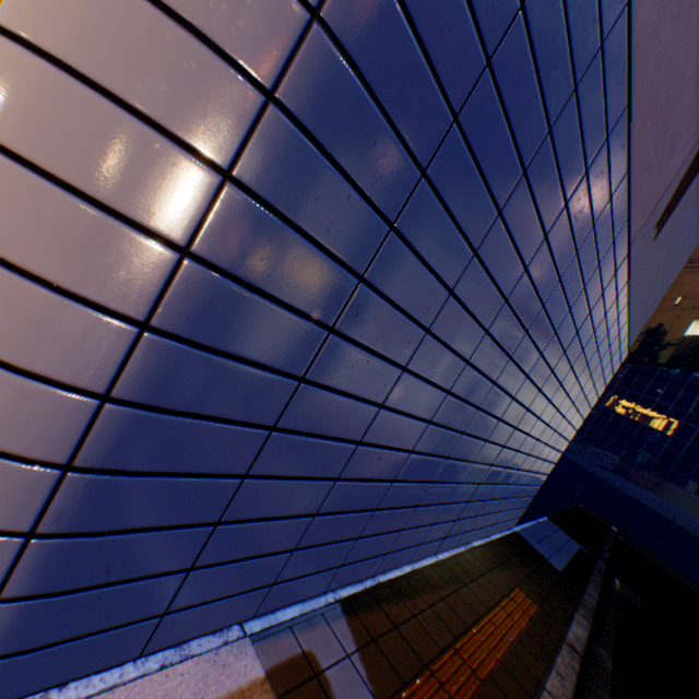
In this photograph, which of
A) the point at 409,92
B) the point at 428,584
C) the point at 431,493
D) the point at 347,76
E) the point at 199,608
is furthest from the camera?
the point at 428,584

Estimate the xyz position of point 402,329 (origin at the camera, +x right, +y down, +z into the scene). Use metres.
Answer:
(0.30, -0.12, 2.01)

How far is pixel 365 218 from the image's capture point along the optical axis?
1.50 metres

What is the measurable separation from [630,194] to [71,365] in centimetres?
466

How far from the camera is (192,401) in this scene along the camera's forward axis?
1.35m

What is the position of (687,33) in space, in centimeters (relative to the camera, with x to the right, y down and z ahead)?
(265, -248, 274)

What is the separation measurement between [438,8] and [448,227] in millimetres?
868

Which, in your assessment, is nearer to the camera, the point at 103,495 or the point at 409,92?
the point at 103,495

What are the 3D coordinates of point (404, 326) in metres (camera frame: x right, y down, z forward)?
(0.32, -0.13, 2.01)

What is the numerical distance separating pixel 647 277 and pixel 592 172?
407cm

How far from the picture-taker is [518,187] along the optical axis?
213cm

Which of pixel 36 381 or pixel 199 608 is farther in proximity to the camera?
pixel 199 608

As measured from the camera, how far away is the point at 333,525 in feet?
8.17

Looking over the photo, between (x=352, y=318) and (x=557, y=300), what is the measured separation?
265cm

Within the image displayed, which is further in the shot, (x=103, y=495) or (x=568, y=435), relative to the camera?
(x=568, y=435)

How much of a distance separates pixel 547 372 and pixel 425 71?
3.82 metres

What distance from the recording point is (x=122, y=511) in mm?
1365

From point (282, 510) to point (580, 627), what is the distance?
5604 millimetres

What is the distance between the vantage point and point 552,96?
6.43 ft

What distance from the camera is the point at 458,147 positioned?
167 cm

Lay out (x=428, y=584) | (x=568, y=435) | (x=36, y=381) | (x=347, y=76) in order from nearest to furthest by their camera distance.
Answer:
(x=36, y=381)
(x=347, y=76)
(x=428, y=584)
(x=568, y=435)

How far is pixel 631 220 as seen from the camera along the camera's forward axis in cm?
384

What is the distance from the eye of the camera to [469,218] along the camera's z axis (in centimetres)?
196
